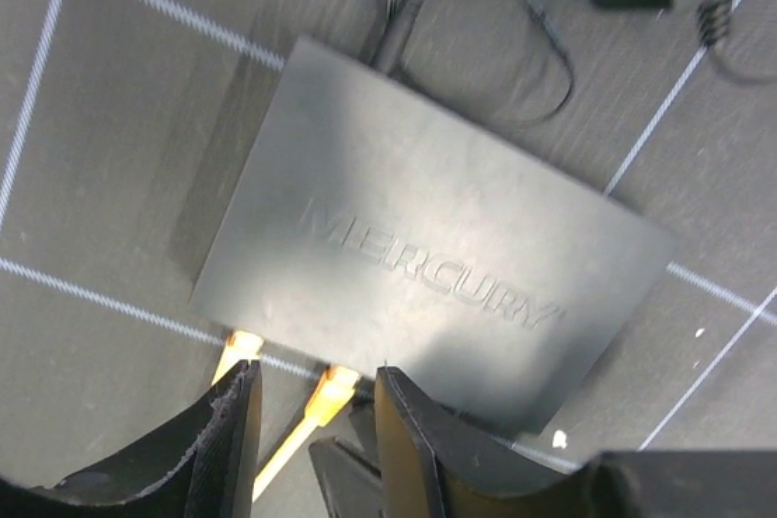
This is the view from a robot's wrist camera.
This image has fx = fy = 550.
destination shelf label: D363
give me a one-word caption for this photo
networking

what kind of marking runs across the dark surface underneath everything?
it has pale lines crossing it in a grid-like pattern.

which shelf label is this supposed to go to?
it's supposed to go to shelf D363.

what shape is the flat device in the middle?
a flat rectangle

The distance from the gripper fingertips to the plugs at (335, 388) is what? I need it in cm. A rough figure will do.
The fingertips are 8 centimeters from the plugs at (335, 388).

